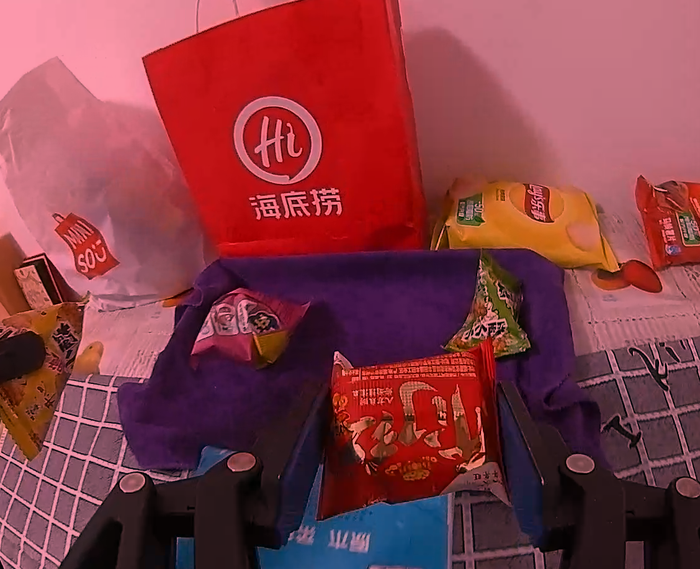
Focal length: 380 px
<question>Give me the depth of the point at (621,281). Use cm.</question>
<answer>31.2 centimetres</answer>
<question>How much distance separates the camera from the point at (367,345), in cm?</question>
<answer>32.0 centimetres</answer>
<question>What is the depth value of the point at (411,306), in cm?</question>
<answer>33.8 centimetres</answer>
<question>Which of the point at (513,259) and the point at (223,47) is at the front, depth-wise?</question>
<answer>The point at (223,47)</answer>
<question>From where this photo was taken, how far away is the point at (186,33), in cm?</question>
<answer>35.5 centimetres</answer>
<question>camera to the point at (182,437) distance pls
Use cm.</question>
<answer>24.7 centimetres</answer>
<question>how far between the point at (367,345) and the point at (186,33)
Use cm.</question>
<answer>41.1 centimetres</answer>
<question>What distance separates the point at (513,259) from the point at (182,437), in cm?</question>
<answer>31.1 centimetres</answer>
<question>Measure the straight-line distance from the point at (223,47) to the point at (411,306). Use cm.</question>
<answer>28.0 centimetres</answer>
